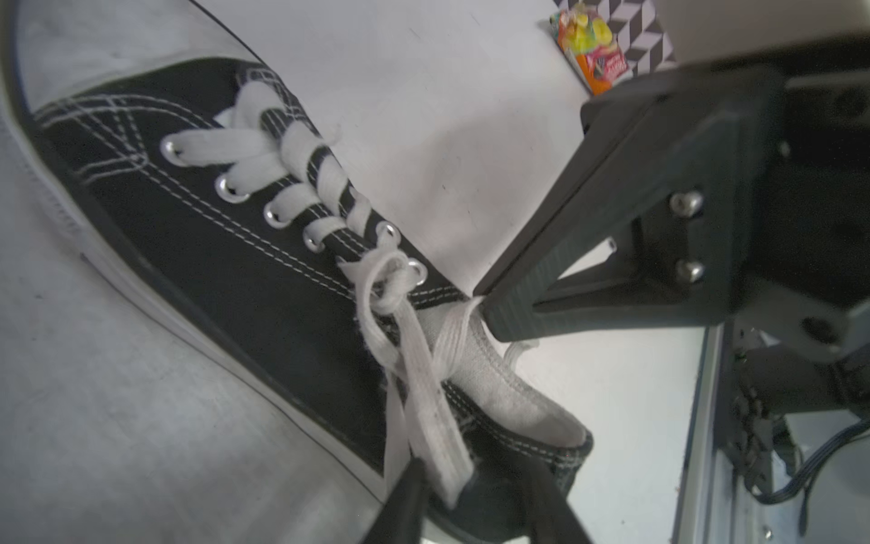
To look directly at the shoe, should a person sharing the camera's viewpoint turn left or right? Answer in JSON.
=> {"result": "left"}
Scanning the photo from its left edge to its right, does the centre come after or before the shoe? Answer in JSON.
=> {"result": "after"}
